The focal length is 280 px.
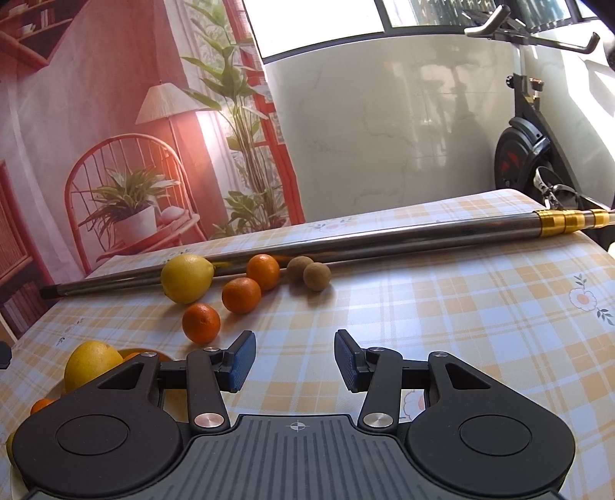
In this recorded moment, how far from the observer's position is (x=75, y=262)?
0.647 m

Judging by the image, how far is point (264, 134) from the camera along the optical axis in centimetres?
106.7

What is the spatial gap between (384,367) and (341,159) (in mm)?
1321

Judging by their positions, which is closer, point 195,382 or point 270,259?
point 195,382

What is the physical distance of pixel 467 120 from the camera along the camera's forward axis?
1.039 metres

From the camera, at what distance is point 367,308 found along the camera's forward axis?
0.761ft

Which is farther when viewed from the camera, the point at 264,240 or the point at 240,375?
the point at 264,240

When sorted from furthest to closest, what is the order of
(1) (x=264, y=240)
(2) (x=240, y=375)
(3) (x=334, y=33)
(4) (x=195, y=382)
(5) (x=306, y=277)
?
(3) (x=334, y=33)
(1) (x=264, y=240)
(5) (x=306, y=277)
(2) (x=240, y=375)
(4) (x=195, y=382)

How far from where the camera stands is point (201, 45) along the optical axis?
30.48 inches

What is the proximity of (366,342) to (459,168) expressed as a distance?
4.379ft

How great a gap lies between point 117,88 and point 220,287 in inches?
30.77

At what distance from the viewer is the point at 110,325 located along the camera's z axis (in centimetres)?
32.4

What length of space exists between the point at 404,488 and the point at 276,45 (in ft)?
5.404

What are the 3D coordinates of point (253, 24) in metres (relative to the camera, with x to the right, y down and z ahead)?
(-0.218, -1.292, 1.092)

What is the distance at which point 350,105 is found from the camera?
1.138 metres

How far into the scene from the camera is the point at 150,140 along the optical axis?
2.453 ft

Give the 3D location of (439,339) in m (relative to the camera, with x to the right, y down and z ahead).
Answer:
(0.101, 0.048, 0.179)
